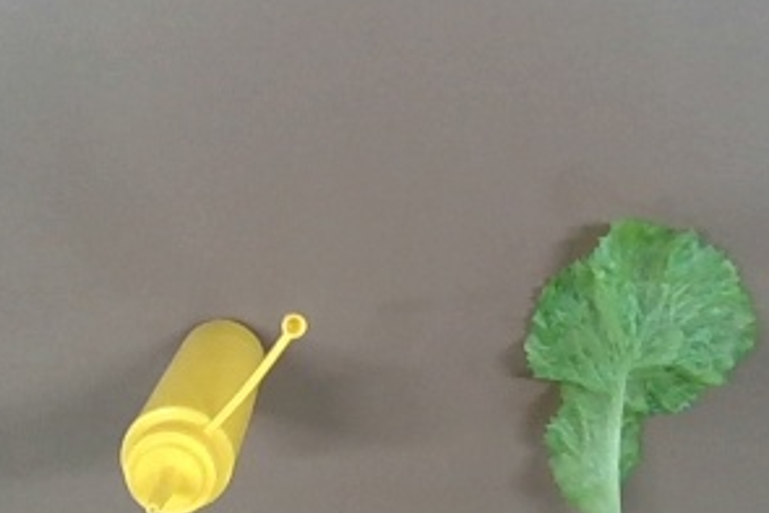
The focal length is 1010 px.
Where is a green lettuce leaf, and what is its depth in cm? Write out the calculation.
Pixel: (637, 345)
Edge pixels: (548, 459), (704, 238)
Size in the image = √((704 - 548)² + (459 - 238)²) = 271 px
Real size ≈ 14.7 cm
Depth = focal length × real size / size in the image = 1010 × 14.7 / 271 = 54.8 cm
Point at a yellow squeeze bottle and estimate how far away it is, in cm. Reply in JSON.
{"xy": [191, 420], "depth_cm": 42.2}
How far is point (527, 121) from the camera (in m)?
0.537
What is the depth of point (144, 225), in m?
0.546
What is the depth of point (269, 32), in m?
0.527
